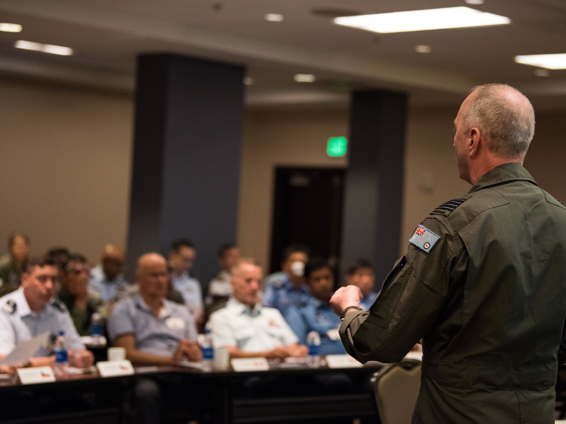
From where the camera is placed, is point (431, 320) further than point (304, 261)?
No

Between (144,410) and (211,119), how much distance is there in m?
4.12

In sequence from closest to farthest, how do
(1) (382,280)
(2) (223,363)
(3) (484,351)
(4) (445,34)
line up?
(3) (484,351), (2) (223,363), (4) (445,34), (1) (382,280)

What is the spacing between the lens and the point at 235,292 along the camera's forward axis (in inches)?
210

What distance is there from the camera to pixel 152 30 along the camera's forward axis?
265 inches

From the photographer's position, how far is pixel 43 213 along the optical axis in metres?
10.8

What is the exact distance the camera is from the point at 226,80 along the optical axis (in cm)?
800

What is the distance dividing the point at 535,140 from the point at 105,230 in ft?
21.1

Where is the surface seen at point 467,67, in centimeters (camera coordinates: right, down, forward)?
(206, -161, 835)

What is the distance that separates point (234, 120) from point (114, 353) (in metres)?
4.22

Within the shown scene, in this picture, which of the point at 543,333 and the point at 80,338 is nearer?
the point at 543,333

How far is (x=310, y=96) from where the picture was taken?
1133 cm

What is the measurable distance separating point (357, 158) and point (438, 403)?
7736mm

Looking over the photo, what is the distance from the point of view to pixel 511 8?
17.8 feet

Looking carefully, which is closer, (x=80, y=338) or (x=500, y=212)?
(x=500, y=212)

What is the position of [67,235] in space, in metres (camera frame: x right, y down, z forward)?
(-3.14, 0.34, 11.01)

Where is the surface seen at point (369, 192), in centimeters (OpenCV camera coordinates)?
(108, -25, 935)

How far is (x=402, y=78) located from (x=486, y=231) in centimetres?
707

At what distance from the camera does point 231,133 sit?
803cm

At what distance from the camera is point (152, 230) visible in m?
7.52

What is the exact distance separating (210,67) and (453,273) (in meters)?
6.41

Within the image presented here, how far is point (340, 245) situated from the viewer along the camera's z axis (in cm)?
1230

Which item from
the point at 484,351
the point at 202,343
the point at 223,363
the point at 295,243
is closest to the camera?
the point at 484,351
